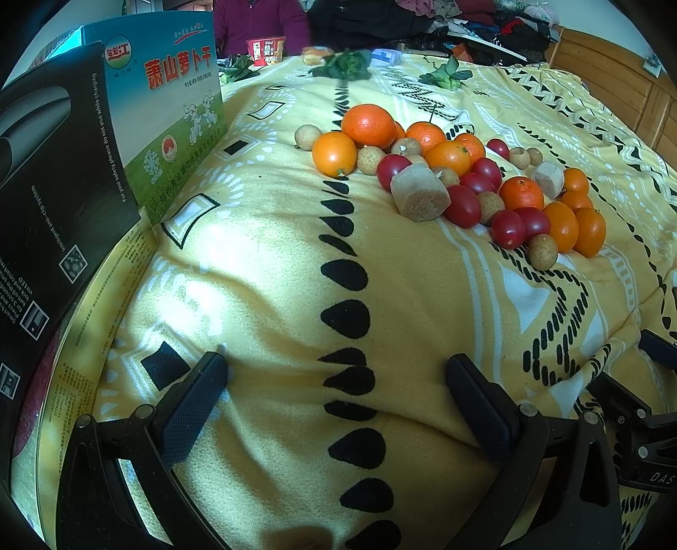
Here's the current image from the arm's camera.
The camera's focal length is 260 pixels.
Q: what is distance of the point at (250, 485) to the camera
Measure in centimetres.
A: Approximately 6.0 cm.
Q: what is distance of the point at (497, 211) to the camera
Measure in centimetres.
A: Approximately 14.6 cm.
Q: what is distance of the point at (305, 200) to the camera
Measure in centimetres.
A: Approximately 13.7 cm.
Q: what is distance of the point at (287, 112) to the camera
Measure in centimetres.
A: Approximately 22.8 cm.
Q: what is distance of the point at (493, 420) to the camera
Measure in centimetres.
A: Approximately 5.9 cm.
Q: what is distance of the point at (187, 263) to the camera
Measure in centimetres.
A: Approximately 11.8 cm.
